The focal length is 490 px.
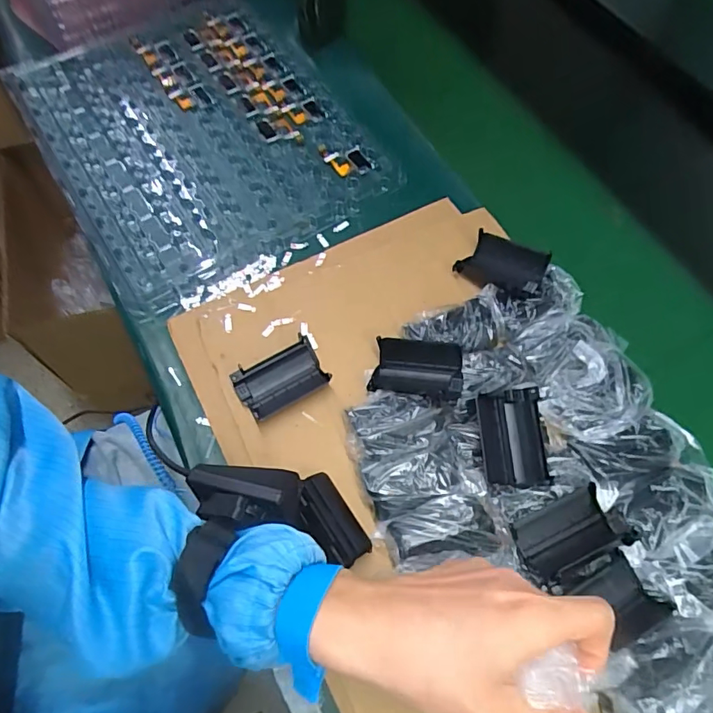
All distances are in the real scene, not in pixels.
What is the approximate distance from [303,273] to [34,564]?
0.31m

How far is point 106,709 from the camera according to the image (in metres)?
0.36

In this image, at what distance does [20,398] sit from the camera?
1.128 feet

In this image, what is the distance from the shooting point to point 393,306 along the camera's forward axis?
0.45 m

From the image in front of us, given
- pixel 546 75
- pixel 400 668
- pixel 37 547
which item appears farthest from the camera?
pixel 546 75

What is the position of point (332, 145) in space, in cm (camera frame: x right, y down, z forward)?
(-2.7, -22.3, 54.1)

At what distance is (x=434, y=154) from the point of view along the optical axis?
543 mm

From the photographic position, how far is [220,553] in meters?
0.27

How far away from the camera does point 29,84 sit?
56.4 centimetres

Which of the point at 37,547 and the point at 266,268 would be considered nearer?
the point at 37,547

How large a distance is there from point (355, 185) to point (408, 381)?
23.0cm

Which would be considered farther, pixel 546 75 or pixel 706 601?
pixel 546 75

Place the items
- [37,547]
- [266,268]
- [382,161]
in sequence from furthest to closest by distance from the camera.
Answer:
[382,161] > [266,268] > [37,547]

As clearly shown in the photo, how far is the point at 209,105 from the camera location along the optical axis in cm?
56.6

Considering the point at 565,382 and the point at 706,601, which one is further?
the point at 565,382

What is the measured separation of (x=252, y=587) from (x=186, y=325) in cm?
26.3

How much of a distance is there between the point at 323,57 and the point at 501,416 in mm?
477

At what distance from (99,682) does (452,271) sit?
455 mm

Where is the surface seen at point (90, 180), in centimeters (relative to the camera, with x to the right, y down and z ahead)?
(-27.4, -18.0, 51.1)

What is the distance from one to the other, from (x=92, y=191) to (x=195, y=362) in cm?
23.1

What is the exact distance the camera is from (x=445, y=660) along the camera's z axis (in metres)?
0.23

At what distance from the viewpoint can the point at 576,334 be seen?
0.41 m

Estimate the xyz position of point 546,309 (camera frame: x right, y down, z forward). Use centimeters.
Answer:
(15.8, -3.8, 42.4)
